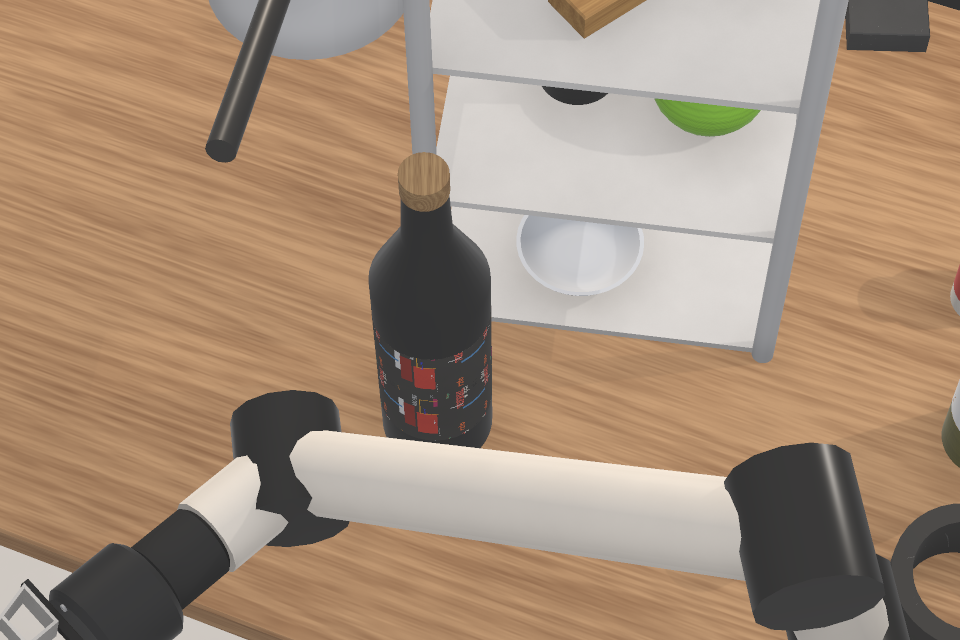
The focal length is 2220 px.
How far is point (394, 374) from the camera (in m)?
1.421
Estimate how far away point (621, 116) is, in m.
1.480
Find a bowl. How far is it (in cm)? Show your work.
Position in the image: (578, 254)
Endpoints: (518, 251), (637, 265)
Size in pixels = √((637 - 518)² + (265 - 251)²) = 120 px
True size ≈ 8.4 cm
Depth = focal length · true size / size in pixels = 2220 · 8.4 / 120 = 155.4 cm
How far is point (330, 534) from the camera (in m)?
1.380
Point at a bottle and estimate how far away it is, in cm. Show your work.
Position in the image: (432, 317)
Endpoints: (370, 301), (490, 299)
Size in pixels = √((490 - 370)² + (301 - 299)²) = 120 px
True size ≈ 7.4 cm
Depth = focal length · true size / size in pixels = 2220 · 7.4 / 120 = 136.9 cm
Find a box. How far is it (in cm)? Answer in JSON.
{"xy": [887, 25], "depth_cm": 167.7}
